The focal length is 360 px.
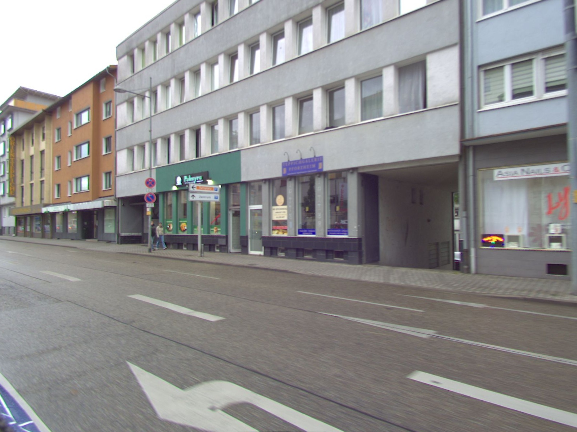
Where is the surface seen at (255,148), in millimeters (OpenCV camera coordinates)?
(-1582, -3126, 17026)

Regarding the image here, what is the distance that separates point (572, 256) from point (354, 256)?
6.44 meters

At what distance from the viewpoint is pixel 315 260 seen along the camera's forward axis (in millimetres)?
14945

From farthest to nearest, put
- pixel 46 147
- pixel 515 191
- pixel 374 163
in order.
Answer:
pixel 46 147 > pixel 374 163 > pixel 515 191

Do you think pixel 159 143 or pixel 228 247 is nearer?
pixel 228 247

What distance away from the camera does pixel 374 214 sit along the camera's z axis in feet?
47.5

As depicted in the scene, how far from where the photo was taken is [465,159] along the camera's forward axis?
37.0ft

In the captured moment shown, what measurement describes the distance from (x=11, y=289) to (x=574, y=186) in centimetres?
1279

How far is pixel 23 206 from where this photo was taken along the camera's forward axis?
137 ft

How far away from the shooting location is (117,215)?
26.7m

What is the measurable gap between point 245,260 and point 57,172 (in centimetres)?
2893

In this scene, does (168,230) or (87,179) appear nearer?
(168,230)

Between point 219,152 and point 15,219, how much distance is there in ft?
133

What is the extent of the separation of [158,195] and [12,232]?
36122 millimetres

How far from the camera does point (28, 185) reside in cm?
4203

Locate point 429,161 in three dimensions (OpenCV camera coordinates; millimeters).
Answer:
(4675, -1778, 12039)

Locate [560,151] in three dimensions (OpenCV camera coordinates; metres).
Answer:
(7.31, -1.68, 9.81)

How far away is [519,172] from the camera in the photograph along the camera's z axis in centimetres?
1042

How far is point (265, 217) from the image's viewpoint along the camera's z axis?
16706 millimetres

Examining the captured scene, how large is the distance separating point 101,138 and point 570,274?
30377 mm

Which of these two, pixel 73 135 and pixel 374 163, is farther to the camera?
pixel 73 135

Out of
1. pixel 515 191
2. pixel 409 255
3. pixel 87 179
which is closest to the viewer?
pixel 515 191

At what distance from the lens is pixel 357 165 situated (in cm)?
1348
